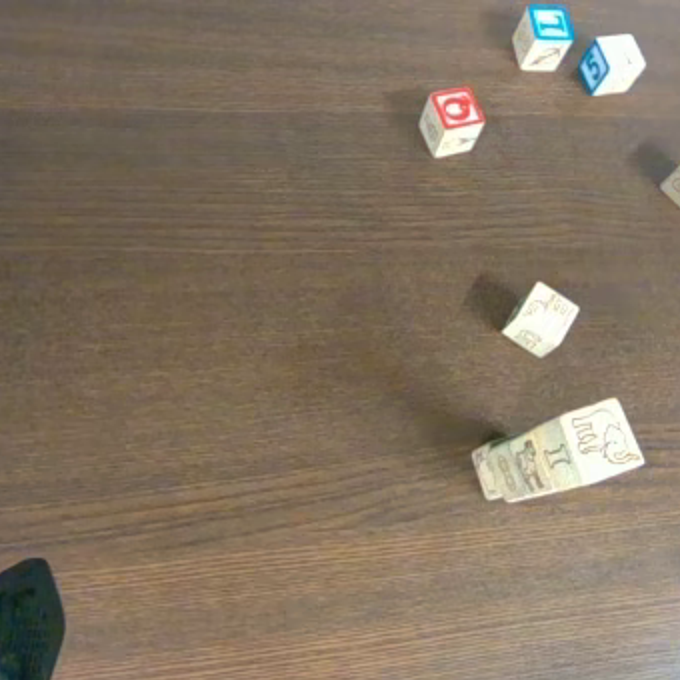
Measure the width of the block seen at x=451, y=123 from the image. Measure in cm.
4 cm wide.

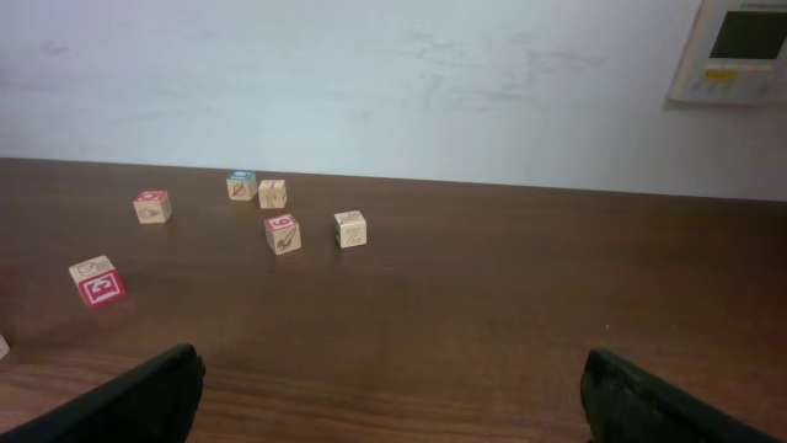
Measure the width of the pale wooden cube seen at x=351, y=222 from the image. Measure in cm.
3 cm wide.

